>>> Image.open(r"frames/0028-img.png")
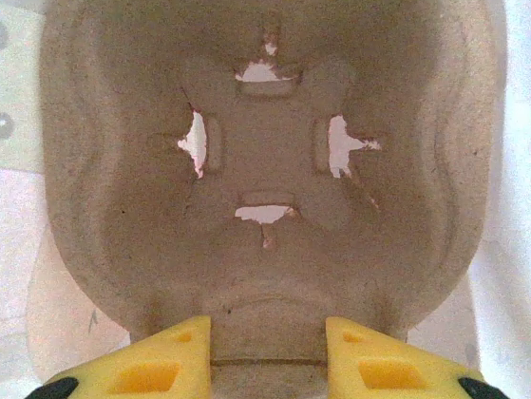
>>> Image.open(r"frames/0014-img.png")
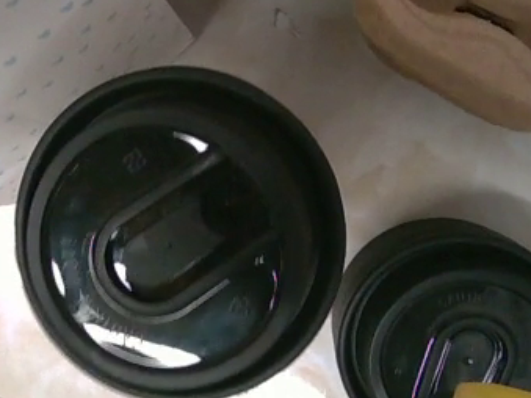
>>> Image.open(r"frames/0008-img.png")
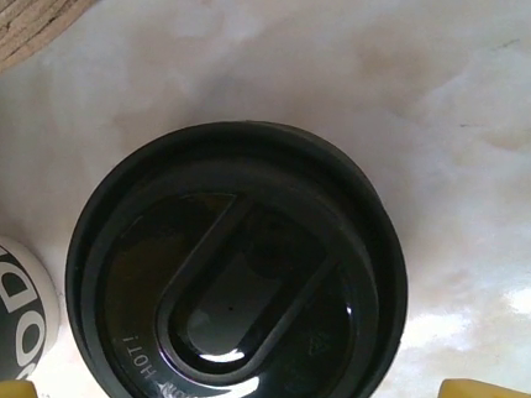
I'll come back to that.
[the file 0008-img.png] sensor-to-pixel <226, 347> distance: 11 cm
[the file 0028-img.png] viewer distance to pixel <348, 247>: 10 cm
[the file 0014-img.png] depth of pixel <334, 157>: 27 cm
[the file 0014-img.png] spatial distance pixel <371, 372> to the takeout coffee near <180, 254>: 10 cm
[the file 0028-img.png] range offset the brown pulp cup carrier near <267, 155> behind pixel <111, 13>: 3 cm
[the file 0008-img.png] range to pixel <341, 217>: 11 cm
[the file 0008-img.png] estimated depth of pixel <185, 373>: 12 cm
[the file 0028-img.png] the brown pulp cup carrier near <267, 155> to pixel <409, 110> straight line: 4 cm
